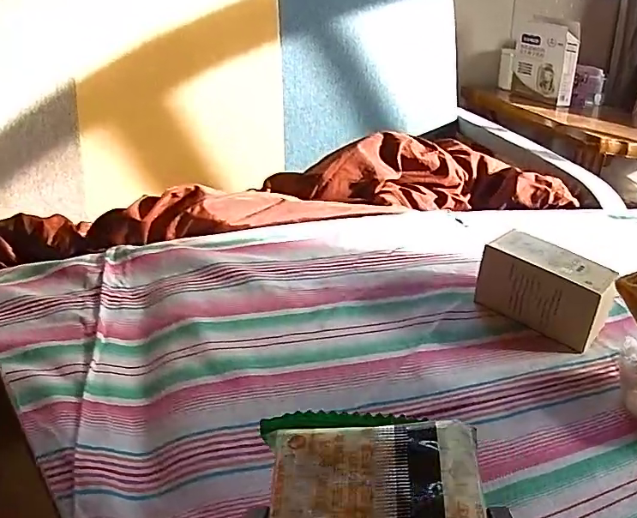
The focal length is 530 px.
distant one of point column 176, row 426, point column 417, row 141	Point column 417, row 141.
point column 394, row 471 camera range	10.4 centimetres.
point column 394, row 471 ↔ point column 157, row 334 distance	28.3 centimetres.
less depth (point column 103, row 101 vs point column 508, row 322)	Point column 508, row 322.
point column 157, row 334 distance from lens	35.5 centimetres.
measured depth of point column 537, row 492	22.9 centimetres.
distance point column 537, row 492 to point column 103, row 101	93.1 centimetres.
